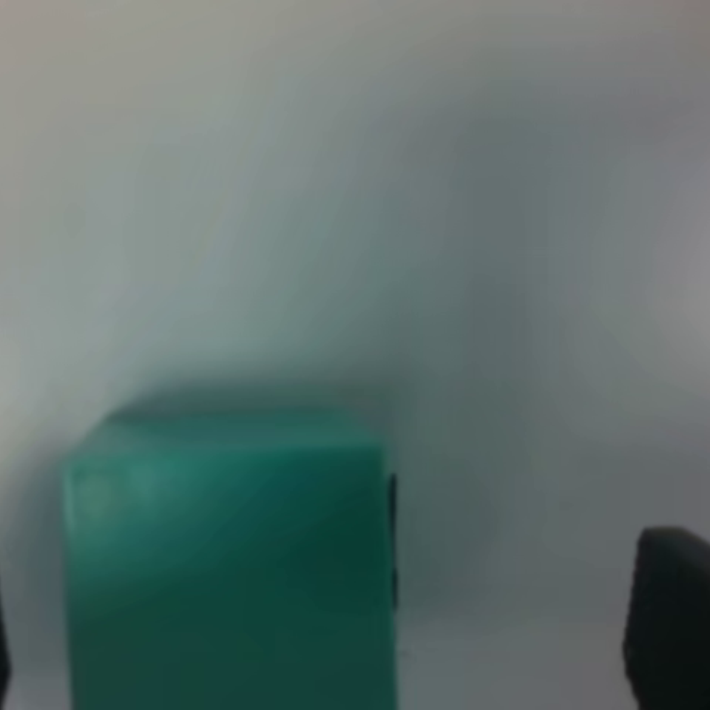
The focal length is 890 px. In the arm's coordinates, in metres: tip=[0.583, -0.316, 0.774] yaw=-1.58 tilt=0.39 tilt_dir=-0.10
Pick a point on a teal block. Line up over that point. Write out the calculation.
Teal block: at (230, 568)
Where the gripper would land: (306, 589)
Offset right in the image ≈ -0.010 m
Offset up in the image ≈ 0.005 m
Image right, in the arm's axes = (cos(yaw), sin(yaw)) = (cos(-1.58), sin(-1.58)) = (-0.009, -1.000)
Image up, in the arm's axes = (-sin(yaw), cos(yaw)) = (1.000, -0.009)
Move = offset right · image right + offset up · image up = -0.010 · (-0.009, -1.000) + 0.005 · (1.000, -0.009) = (0.005, 0.010) m
Target = tip + move = (0.583, -0.316) + (0.005, 0.010) = (0.588, -0.306) m
Length of the move = √(0.005² + 0.010²) = 0.011 m
Already lined up (within 0.02 m)? 0.011 < 0.02, so yes
